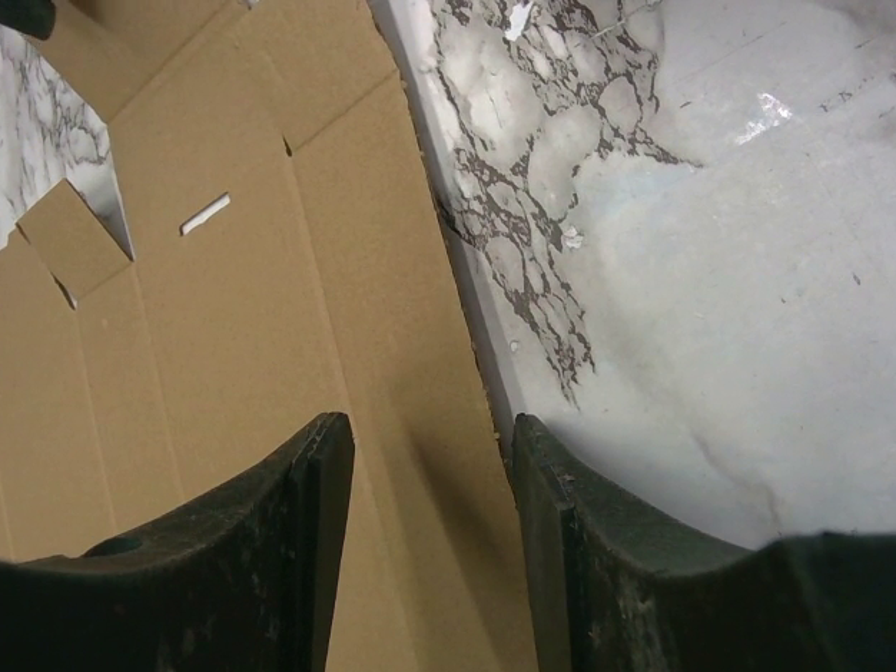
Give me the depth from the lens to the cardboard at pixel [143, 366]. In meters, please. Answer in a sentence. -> In this image, the depth of the cardboard at pixel [143, 366] is roughly 0.235 m.
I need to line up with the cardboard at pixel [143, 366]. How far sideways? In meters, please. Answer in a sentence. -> The left/right gap between the gripper fingers and the cardboard at pixel [143, 366] measures 0.112 m to the left.
